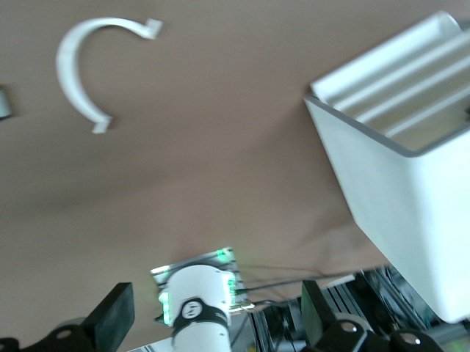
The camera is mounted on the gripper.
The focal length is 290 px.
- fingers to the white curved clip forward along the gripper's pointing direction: 0.268 metres
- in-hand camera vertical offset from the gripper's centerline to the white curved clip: 0.231 metres up
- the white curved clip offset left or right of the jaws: 0.235 metres to the left
